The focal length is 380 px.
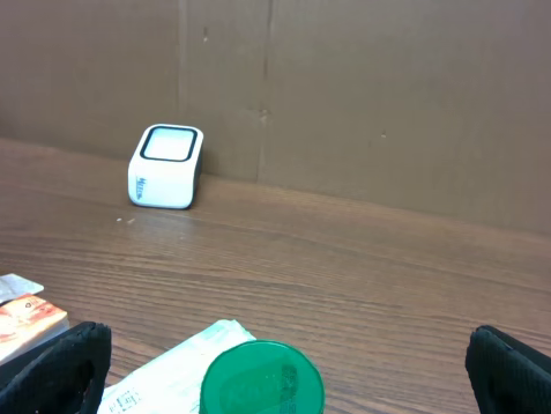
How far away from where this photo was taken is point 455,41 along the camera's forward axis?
1.666 feet

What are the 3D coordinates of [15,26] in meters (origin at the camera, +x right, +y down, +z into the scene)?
(-0.450, -0.314, 0.662)

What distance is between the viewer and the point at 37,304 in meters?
0.317

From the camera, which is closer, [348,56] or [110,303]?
[110,303]

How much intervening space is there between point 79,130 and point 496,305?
2.386 ft

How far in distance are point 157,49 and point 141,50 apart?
30 mm

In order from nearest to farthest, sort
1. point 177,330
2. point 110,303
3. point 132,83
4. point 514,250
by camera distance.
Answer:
point 177,330
point 110,303
point 514,250
point 132,83

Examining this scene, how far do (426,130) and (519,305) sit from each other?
0.911ft

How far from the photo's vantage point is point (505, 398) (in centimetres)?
7.8

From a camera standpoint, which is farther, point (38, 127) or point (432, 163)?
point (38, 127)

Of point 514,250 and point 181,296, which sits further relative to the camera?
point 514,250

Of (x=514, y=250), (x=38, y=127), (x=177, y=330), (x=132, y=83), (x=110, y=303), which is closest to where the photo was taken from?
(x=177, y=330)

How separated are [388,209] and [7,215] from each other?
0.540 m

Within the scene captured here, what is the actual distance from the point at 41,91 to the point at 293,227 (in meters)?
0.543

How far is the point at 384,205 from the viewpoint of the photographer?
2.046ft

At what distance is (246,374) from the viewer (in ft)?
0.672

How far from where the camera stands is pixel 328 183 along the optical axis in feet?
2.069

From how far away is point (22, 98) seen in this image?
716 mm

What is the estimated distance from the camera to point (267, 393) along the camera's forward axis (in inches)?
7.71

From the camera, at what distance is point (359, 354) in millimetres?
330

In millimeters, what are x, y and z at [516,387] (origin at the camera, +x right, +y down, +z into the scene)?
(49, 36, 73)

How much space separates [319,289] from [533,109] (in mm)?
410

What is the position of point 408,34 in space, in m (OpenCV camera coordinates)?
(0.188, -0.243, 0.517)
